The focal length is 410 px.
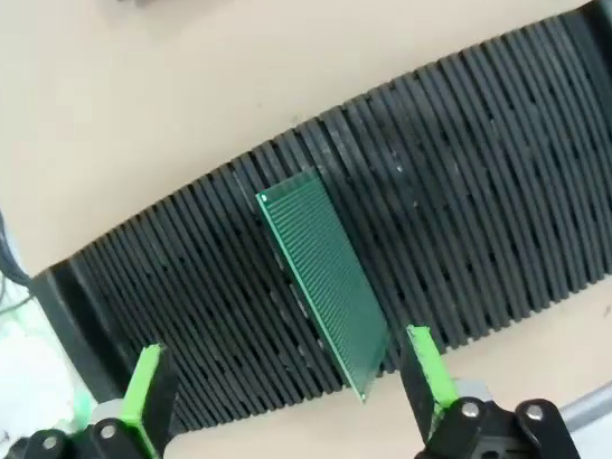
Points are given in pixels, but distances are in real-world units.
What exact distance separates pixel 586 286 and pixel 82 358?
38.0 centimetres

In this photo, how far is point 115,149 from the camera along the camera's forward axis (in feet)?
0.934

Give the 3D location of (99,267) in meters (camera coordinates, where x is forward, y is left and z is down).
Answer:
(0.284, 0.159, 0.028)

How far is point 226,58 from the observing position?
25.8 cm

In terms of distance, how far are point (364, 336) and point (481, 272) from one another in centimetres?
8.8

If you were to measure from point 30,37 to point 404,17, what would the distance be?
0.317m

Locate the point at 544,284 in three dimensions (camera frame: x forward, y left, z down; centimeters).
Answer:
(23.6, -15.8, 3.6)

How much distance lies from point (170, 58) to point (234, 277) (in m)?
0.163

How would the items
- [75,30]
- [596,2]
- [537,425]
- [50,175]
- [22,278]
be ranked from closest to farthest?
1. [537,425]
2. [596,2]
3. [75,30]
4. [50,175]
5. [22,278]

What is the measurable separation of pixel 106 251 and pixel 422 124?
0.239m

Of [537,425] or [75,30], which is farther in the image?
[75,30]

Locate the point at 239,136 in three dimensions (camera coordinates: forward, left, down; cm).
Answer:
(26.8, 4.5, -6.4)

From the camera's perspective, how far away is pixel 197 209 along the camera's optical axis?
0.855 feet

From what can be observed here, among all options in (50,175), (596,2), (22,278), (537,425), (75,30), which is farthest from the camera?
(22,278)

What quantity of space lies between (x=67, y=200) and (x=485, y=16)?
1.140 feet

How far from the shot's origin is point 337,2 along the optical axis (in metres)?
0.239

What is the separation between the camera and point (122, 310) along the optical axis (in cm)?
29.0

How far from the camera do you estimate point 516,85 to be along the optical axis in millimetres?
213

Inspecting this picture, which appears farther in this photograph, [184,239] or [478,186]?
[184,239]

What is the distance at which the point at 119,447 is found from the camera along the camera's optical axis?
0.082 m

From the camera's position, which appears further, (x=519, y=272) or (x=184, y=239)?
(x=184, y=239)

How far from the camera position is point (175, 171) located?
0.920 ft

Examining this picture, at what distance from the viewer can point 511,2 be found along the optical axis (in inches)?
8.64
